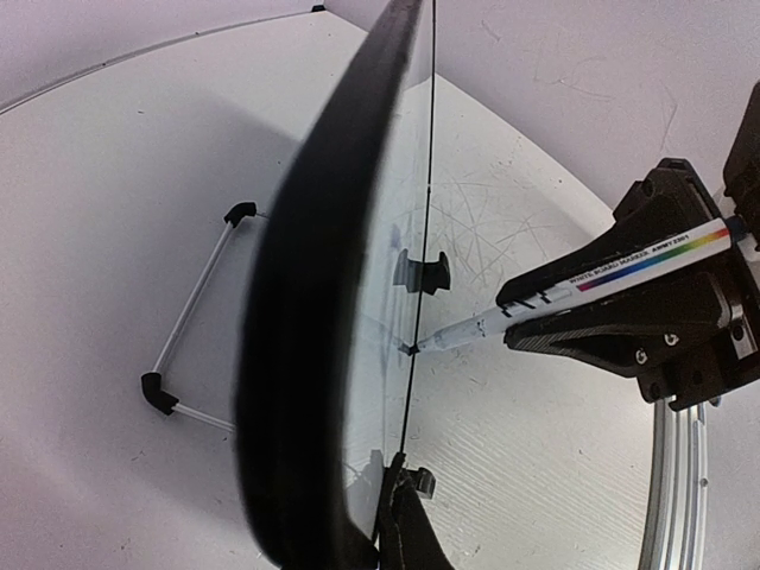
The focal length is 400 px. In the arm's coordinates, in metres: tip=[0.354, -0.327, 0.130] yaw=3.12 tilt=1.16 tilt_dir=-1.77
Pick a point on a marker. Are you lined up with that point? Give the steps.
Marker: at (705, 240)
Going straight down, the gripper lands at: (280, 516)
Offset right in the image ≈ 0.090 m
Offset up in the image ≈ 0.055 m
Image right, in the arm's axes = (cos(yaw), sin(yaw)) = (cos(3.12), sin(3.12)) = (-1.000, 0.022)
Image up, in the arm's axes = (-sin(yaw), cos(yaw)) = (-0.022, -1.000)
Move = offset right × image right + offset up × image up = 0.090 × (-1.000, 0.022) + 0.055 × (-0.022, -1.000) = (-0.091, -0.053) m
Target = tip + move = (0.354, -0.327) + (-0.091, -0.053) = (0.263, -0.380) m
Length of the move = √((-0.091)² + (-0.053)²) = 0.105 m
Lined up (within 0.02 m)? 0.105 ≥ 0.02, so no
